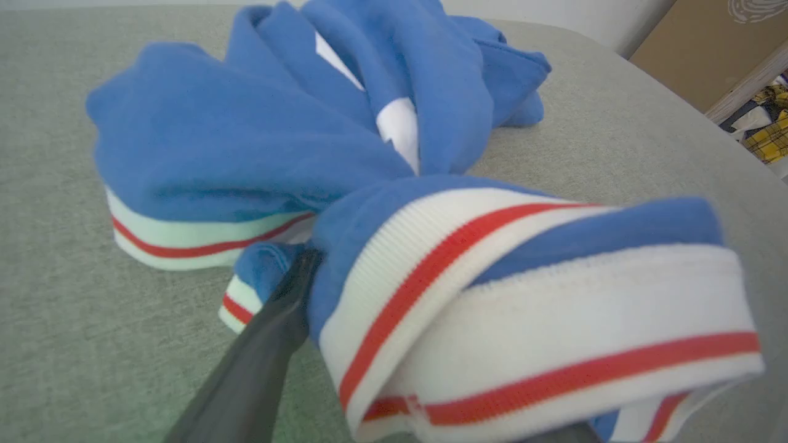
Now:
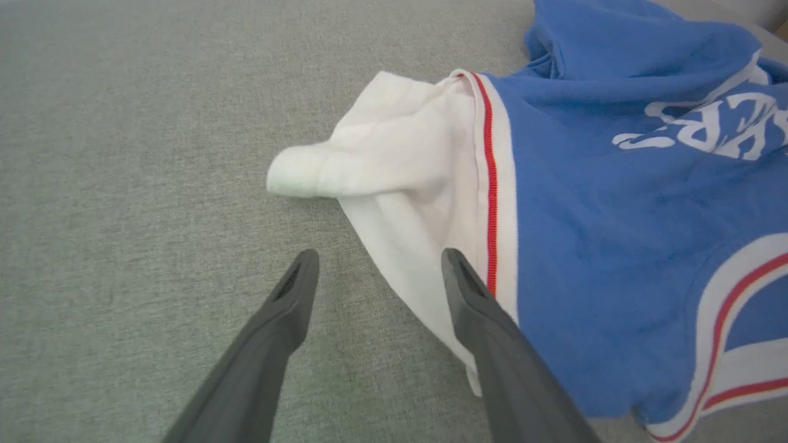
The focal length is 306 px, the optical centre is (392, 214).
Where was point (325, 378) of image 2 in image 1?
out of view
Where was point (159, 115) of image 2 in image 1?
out of view
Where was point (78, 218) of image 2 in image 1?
out of view
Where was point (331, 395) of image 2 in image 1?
out of view
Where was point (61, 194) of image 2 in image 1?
out of view
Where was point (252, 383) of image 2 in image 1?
on the gripper
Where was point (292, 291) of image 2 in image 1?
on the gripper
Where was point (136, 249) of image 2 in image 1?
out of view
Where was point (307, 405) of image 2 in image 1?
out of view
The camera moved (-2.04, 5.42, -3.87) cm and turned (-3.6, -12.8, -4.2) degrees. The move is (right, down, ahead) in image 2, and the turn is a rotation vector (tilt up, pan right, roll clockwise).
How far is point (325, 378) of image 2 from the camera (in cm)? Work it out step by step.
Same point in image 1: out of view, so can't triangulate
Depth ≈ 11.7 cm
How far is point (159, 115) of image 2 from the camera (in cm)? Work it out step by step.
Same point in image 1: out of view, so can't triangulate
Depth ≈ 16.5 cm
